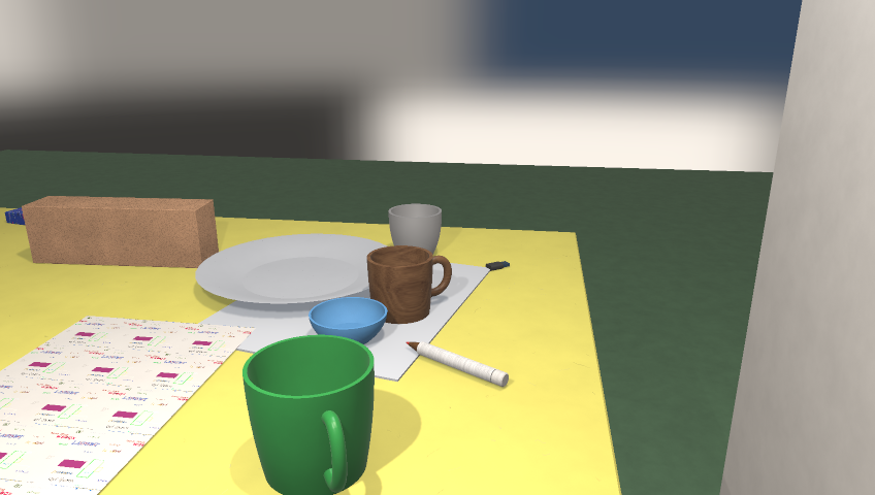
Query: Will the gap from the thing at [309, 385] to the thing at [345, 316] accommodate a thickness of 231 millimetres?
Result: no
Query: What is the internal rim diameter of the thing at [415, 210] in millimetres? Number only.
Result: 71
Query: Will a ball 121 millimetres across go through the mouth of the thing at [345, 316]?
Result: no
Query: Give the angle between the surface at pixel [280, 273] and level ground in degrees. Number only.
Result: 0
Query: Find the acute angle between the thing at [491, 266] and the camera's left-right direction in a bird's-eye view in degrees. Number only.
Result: 29
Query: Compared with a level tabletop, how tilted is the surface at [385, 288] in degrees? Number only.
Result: 87
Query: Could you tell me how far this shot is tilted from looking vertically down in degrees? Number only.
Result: 71
